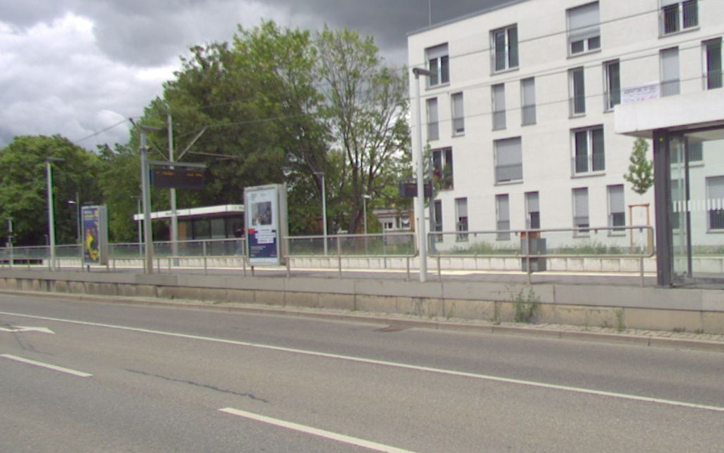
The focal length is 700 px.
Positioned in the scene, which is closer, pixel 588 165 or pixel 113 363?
pixel 113 363

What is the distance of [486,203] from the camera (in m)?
39.1

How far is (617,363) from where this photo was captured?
885cm

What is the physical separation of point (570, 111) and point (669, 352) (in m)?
28.1

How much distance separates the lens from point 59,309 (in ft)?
79.1

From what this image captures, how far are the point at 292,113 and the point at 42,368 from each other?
46.1 metres

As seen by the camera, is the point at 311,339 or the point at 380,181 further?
the point at 380,181

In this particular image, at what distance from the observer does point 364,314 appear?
1433 centimetres

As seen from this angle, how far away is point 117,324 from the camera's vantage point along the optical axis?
1735 centimetres

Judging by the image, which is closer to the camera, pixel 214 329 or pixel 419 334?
pixel 419 334

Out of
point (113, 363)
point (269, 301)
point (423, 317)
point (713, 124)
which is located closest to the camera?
point (713, 124)

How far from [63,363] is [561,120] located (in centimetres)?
2958

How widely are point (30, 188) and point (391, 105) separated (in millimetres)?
47109

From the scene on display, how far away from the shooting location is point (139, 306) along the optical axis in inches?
832

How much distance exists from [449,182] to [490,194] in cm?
338

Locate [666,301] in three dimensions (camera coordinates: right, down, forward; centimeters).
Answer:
(438, 105, 967)

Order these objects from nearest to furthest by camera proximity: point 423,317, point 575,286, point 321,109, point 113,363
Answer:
point 113,363 < point 575,286 < point 423,317 < point 321,109

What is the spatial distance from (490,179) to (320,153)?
2627 centimetres

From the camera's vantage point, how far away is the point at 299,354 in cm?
1104

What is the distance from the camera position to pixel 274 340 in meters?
12.9

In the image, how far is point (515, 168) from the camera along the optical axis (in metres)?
37.9

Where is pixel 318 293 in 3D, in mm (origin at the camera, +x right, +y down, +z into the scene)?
(-908, 1408, 15354)

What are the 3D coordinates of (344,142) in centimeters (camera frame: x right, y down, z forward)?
(-125, -630, 5450)
